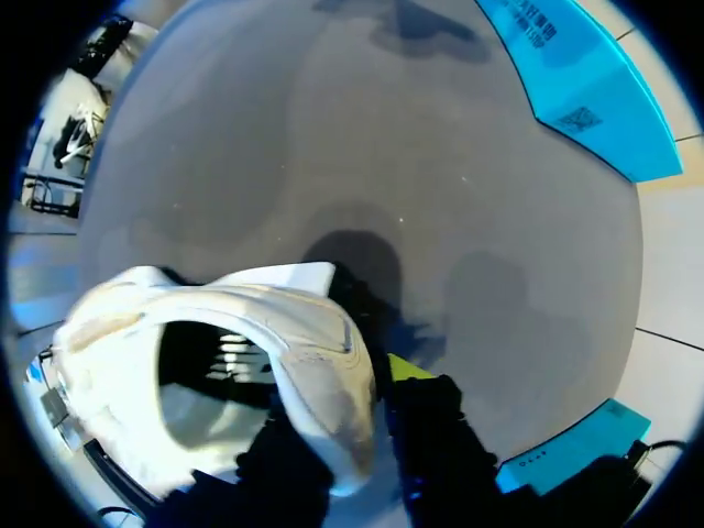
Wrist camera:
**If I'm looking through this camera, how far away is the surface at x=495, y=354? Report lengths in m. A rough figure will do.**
0.17 m

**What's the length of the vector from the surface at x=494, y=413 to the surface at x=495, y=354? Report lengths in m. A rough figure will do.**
0.07 m

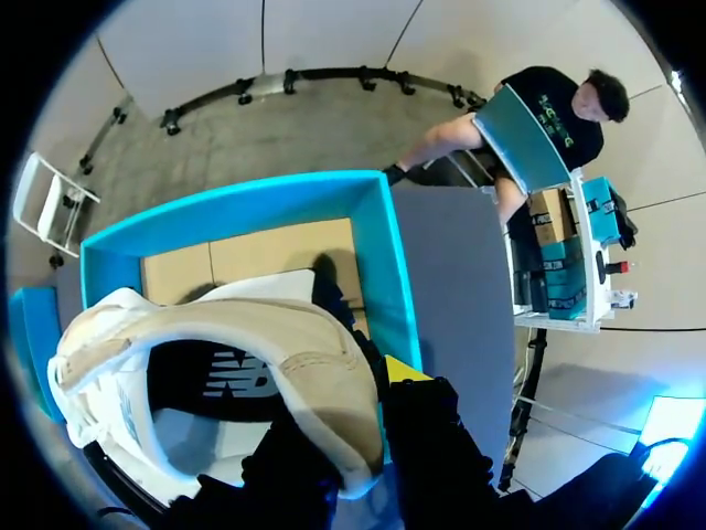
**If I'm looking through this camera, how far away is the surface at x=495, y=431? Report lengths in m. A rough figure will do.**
0.40 m

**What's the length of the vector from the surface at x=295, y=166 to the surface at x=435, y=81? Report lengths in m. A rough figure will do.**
1.40 m

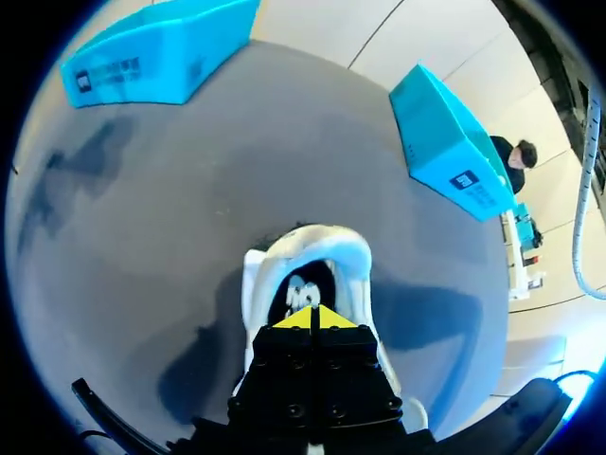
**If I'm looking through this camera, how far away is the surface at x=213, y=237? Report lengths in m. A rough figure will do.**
0.18 m

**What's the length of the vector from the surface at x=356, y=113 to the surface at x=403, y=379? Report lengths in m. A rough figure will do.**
0.48 m

